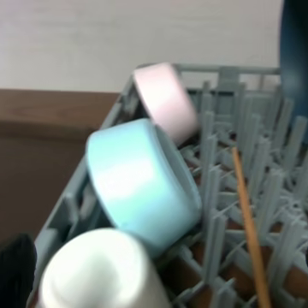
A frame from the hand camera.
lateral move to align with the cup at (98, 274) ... 3.8 centimeters left
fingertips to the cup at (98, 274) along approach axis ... 3.8 centimeters
